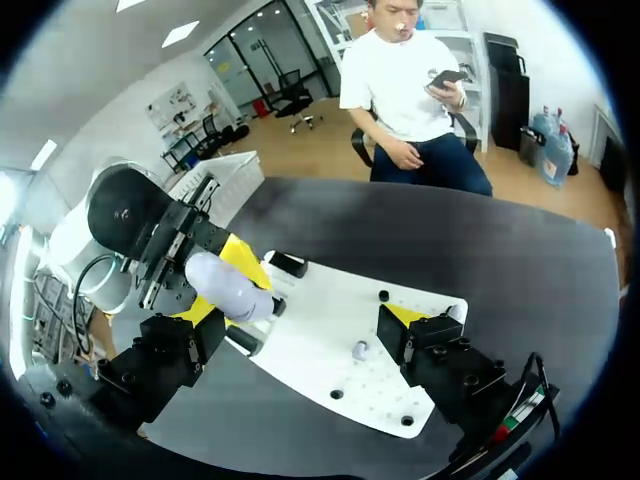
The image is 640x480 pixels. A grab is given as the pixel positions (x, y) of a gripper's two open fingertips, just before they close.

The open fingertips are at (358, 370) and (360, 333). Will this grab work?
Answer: Yes

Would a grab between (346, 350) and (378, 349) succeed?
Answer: Yes

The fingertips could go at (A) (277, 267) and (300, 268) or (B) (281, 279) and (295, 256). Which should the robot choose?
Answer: B

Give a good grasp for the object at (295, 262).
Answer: [[284, 281], [298, 257]]

